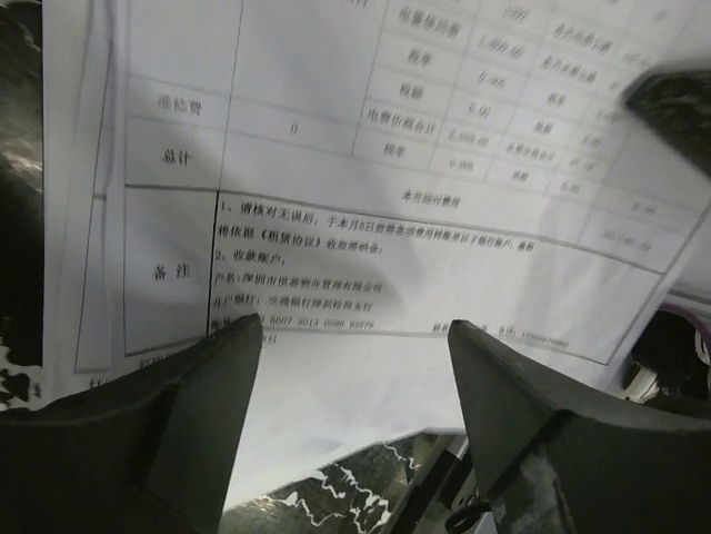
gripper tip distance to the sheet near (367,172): 5.2 cm
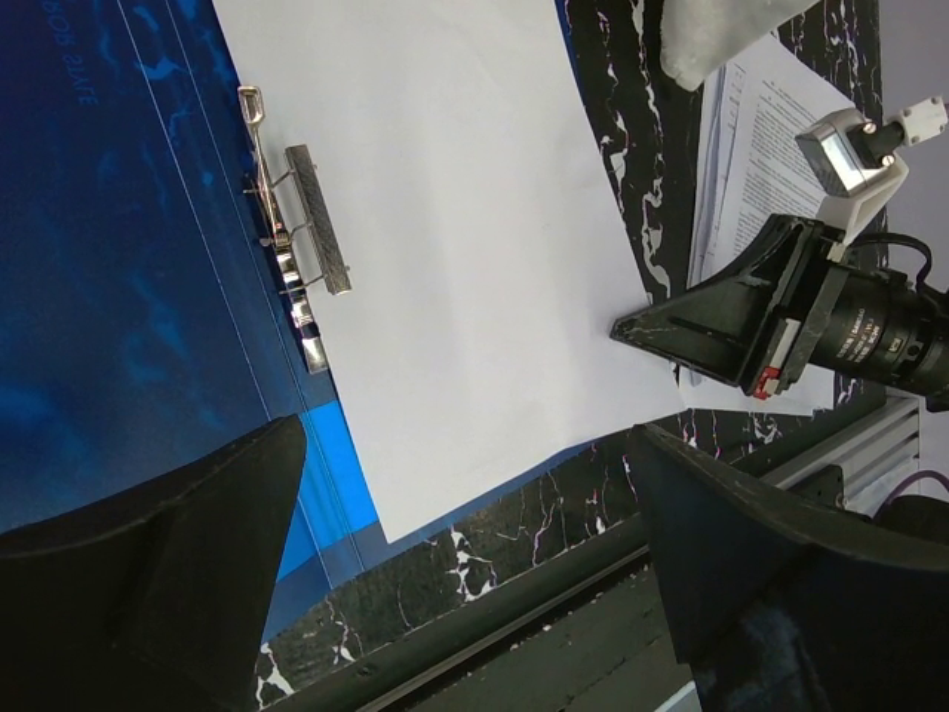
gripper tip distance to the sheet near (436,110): 23.4 cm
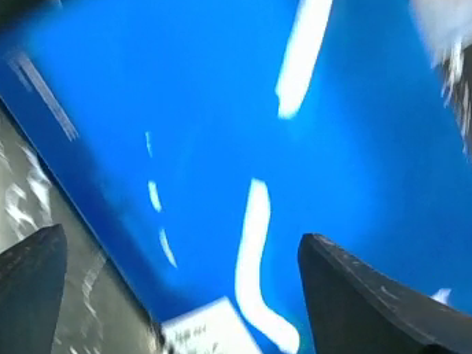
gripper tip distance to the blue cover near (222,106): 17.3 cm
